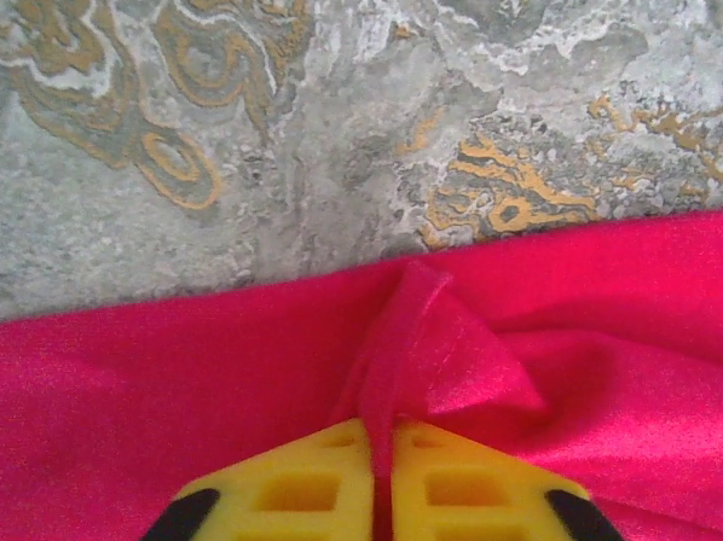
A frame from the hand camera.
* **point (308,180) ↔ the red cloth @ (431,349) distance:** 38 mm
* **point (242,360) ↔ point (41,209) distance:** 45 mm
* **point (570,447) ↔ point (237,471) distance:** 59 mm
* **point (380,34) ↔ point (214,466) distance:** 87 mm
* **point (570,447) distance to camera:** 86 mm
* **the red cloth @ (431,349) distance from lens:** 87 mm
